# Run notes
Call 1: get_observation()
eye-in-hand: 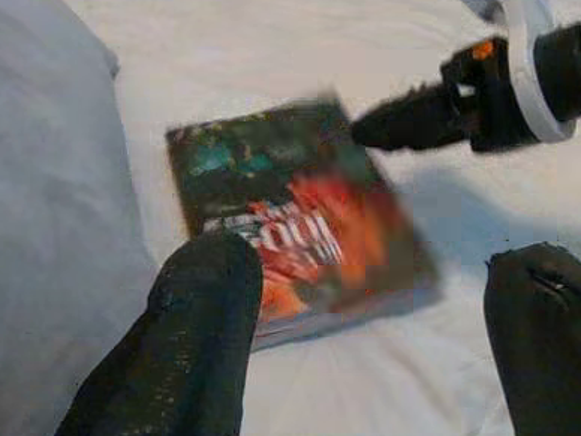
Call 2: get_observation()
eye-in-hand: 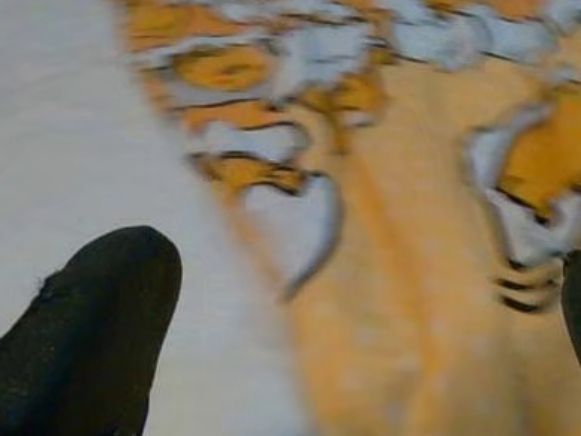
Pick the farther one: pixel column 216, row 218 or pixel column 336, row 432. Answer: pixel column 216, row 218
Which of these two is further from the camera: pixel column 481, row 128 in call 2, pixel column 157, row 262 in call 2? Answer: pixel column 481, row 128 in call 2
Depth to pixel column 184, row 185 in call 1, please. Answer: 44.8 cm
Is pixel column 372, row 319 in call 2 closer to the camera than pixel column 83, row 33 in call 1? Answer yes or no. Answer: yes
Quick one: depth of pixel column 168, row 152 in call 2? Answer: 55.2 cm
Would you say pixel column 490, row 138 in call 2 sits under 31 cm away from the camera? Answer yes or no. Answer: no
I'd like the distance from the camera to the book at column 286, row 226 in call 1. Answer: 41.4 cm
